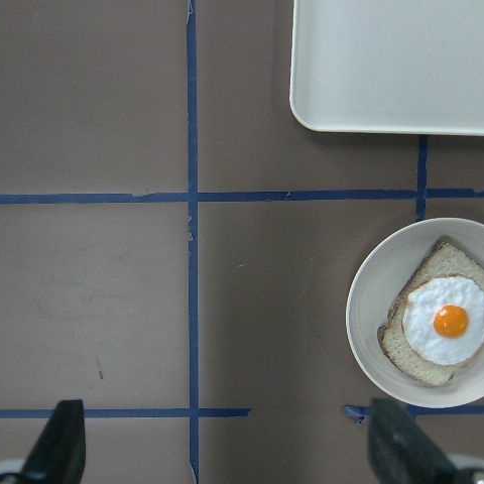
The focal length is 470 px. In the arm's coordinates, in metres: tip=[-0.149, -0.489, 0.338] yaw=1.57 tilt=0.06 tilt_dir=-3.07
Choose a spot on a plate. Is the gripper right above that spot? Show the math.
Plate: pixel (390, 264)
Going straight down, the gripper lands at: (202, 279)
Gap right in the image ≈ 0.198 m
Gap up in the image ≈ 0.011 m
Image right, in the arm's axes = (cos(yaw), sin(yaw)) = (cos(1.57), sin(1.57)) = (0.001, 1.000)
Image up, in the arm's axes = (-sin(yaw), cos(yaw)) = (-1.000, 0.001)
Move = gap right × image right + gap up × image up = 0.198 × (0.001, 1.000) + 0.011 × (-1.000, 0.001) = (-0.011, 0.198) m
Goal = tip + move = (-0.149, -0.489) + (-0.011, 0.198) = (-0.160, -0.291) m
Distance to move = √((-0.011)² + 0.198²) = 0.198 m
Lined up (within 0.02 m)? 0.198 ≥ 0.02, so no
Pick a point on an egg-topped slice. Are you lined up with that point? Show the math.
Egg-topped slice: pixel (447, 318)
Going straight down, the gripper lands at: (202, 279)
Gap right in the image ≈ 0.245 m
Gap up in the image ≈ -0.041 m
Image right, in the arm's axes = (cos(yaw), sin(yaw)) = (cos(1.57), sin(1.57)) = (0.001, 1.000)
Image up, in the arm's axes = (-sin(yaw), cos(yaw)) = (-1.000, 0.001)
Move = gap right × image right + gap up × image up = 0.245 × (0.001, 1.000) + (-0.041) × (-1.000, 0.001) = (0.041, 0.245) m
Goal = tip + move = (-0.149, -0.489) + (0.041, 0.245) = (-0.108, -0.244) m
Distance to move = √(0.041² + 0.245²) = 0.248 m
Lined up (within 0.02 m)? 0.248 ≥ 0.02, so no
